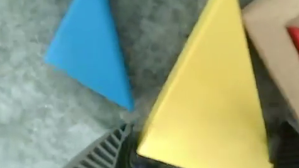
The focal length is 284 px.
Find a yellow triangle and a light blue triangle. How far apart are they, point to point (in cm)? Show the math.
Yellow triangle: pixel (209, 101), depth ≈ 10.0 cm
Light blue triangle: pixel (89, 45), depth ≈ 9.5 cm
Gap across the image ≈ 4.5 cm
Depth gap = 10.0 − 9.5 = 0.5 cm
Total distance = √(gap across the image² + depth gap²) = √(4.5² + 0.5²) = 4.5 cm
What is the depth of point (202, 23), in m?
0.091
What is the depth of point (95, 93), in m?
0.115
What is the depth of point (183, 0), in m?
0.099
